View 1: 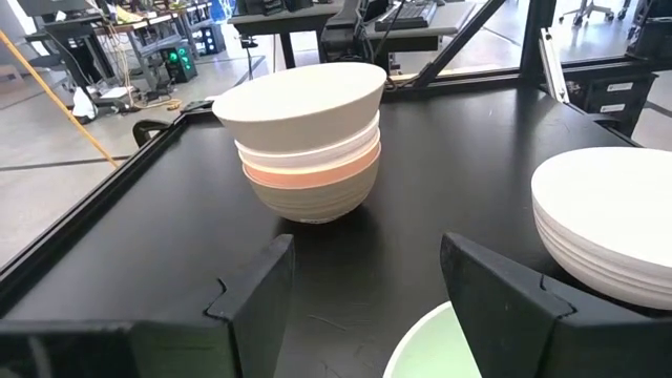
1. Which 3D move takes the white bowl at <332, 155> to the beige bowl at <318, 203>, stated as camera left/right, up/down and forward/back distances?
0.5 inches to the left, 1.7 inches down, 0.8 inches forward
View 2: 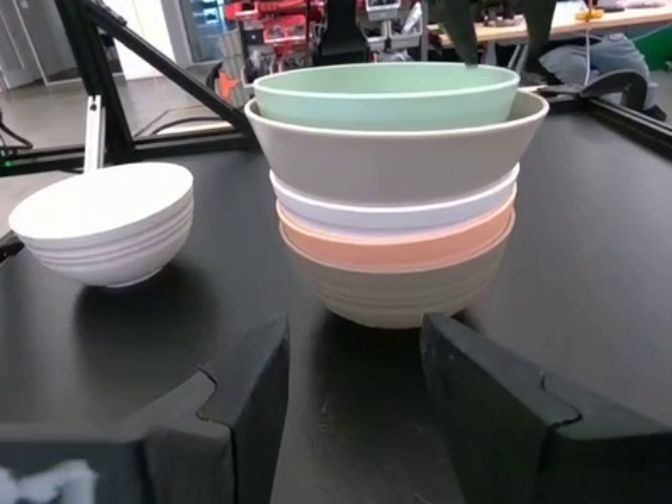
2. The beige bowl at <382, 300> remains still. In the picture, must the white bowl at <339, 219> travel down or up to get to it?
Down
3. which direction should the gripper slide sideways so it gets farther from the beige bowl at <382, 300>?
Left
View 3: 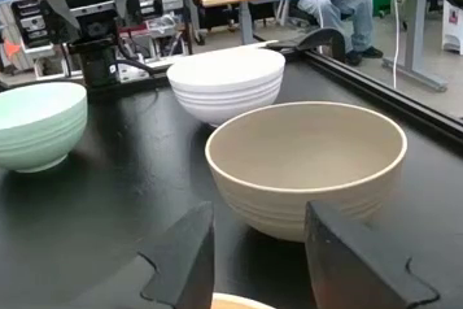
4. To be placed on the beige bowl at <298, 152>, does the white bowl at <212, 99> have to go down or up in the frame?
Down
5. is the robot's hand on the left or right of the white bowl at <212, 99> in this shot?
Right
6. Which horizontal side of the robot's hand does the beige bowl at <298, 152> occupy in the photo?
Right
